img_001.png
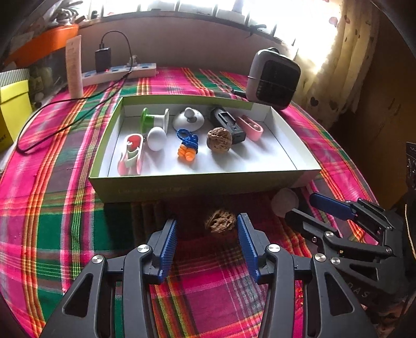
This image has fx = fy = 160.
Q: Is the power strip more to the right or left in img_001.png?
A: Left.
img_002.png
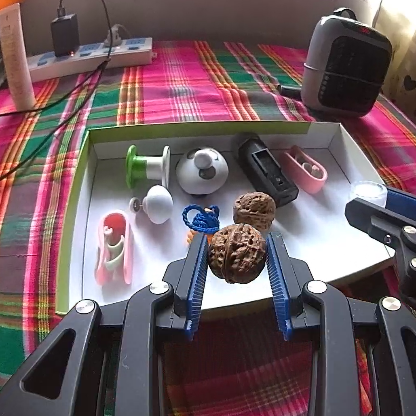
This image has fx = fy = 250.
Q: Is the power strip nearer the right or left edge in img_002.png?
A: Left.
